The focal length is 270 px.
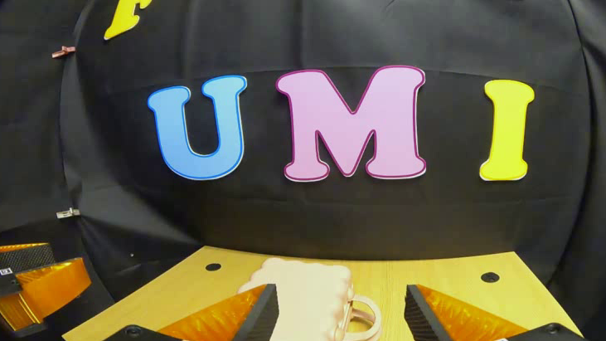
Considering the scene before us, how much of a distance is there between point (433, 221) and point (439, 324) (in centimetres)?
65.6

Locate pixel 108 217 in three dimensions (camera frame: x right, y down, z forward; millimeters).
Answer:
(-682, 179, 731)

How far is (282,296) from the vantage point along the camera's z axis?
1.462 ft

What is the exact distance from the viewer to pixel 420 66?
57.2 cm

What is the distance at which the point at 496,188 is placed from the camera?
0.592m

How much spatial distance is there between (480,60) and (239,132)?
66.9 centimetres

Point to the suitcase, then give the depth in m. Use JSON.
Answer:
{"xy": [310, 319], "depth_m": 0.376}

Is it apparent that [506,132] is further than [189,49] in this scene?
No

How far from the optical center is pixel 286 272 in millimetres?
529

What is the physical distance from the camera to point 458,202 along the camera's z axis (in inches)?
24.72

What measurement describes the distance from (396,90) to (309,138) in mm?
252

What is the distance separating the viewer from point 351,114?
0.616 meters

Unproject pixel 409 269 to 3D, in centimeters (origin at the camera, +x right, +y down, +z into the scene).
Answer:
(31.1, 33.8, 70.4)

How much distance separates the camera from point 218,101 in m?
0.652

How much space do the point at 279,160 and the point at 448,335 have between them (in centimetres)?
62.4

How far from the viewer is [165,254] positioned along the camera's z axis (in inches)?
33.29

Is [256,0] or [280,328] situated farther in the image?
[256,0]
